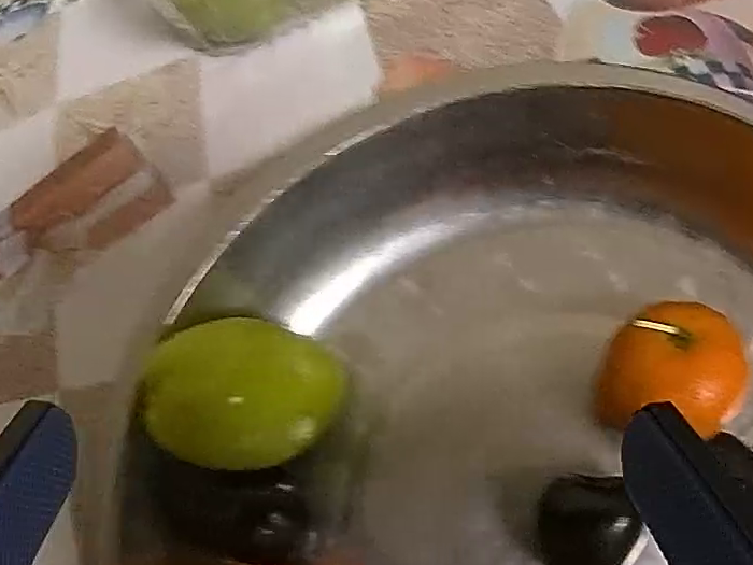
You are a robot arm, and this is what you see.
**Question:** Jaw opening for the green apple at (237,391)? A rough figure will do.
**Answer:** 51 mm.

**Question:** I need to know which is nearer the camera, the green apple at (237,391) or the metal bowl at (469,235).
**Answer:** The green apple.

